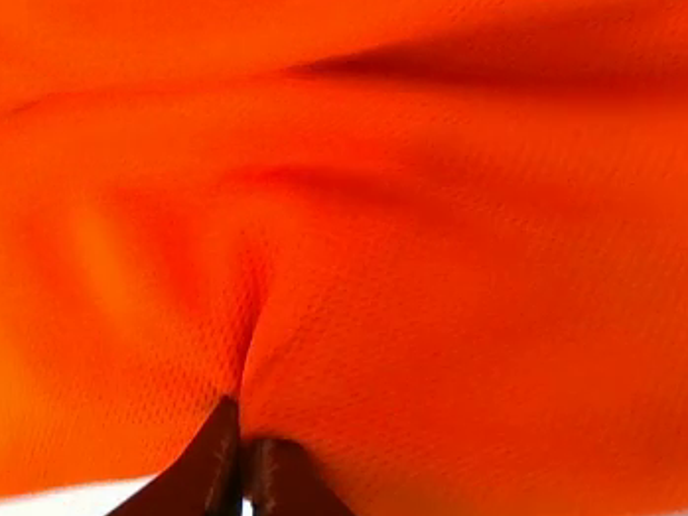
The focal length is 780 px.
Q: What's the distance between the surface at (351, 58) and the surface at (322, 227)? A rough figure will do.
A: 3 centimetres
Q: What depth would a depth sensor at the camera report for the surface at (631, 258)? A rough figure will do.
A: 14 centimetres
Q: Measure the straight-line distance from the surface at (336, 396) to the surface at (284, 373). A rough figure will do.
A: 1 centimetre
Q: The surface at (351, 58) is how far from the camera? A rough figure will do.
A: 14 centimetres
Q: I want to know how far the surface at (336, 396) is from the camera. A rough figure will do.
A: 14 centimetres
